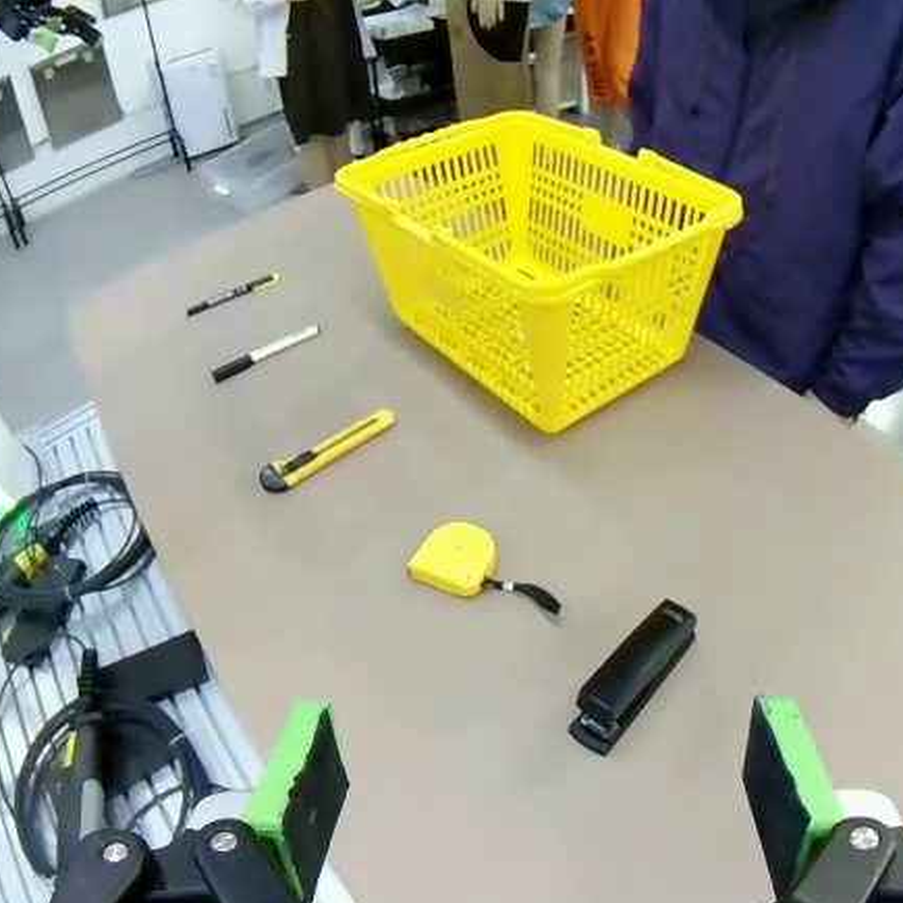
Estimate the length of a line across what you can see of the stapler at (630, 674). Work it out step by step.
Real size: about 12.0 cm
Endpoints: (578, 742), (682, 607)
Size in pixels = sqrt((682 - 578)^2 + (742 - 607)^2) = 170 px
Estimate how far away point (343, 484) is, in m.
0.678
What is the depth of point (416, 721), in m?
0.517
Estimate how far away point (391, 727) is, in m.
0.513
